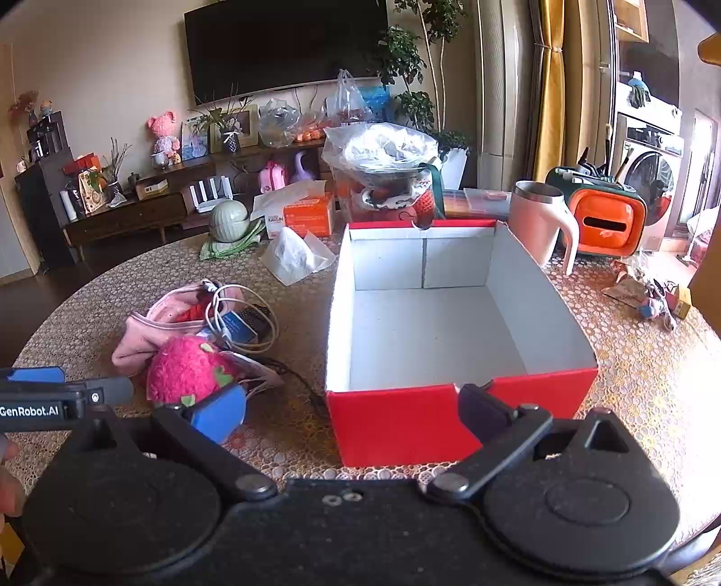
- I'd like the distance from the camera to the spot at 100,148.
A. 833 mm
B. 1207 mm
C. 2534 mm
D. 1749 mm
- D. 1749 mm
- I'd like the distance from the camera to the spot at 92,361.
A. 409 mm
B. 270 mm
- A. 409 mm
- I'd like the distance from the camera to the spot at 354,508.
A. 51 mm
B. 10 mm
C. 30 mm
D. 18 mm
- A. 51 mm
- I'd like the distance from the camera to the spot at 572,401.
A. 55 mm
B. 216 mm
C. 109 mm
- B. 216 mm
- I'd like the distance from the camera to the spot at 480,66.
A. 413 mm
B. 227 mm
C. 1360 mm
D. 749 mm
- C. 1360 mm
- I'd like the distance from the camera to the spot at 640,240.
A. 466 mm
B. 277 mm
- A. 466 mm
